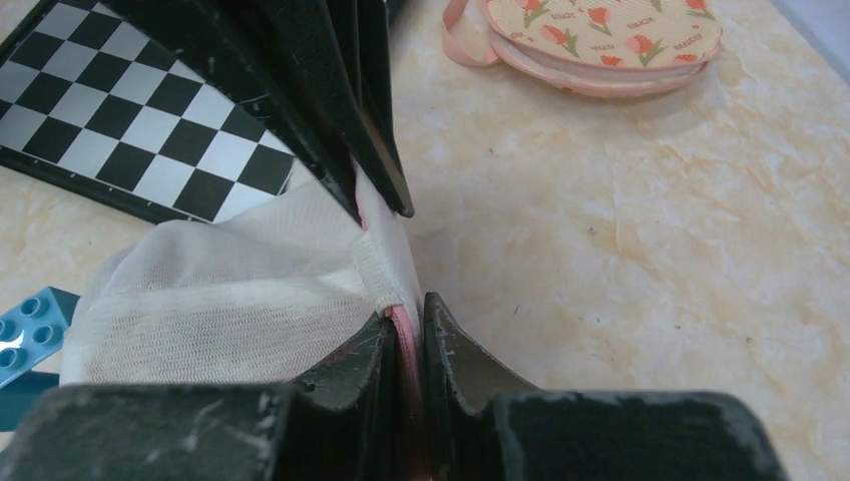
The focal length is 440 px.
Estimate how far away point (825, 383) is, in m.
0.282
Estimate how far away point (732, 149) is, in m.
0.343
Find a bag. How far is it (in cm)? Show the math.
Position in the image: (603, 47)
Opposite edges: (443, 48), (721, 48)
Size in pixels = 721 - 443 = 278 px
Real size ~ 21.8 cm
Distance from the camera = focal length * real size / size in pixels = 440 * 21.8 / 278 = 34.5 cm
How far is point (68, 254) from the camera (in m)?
0.329
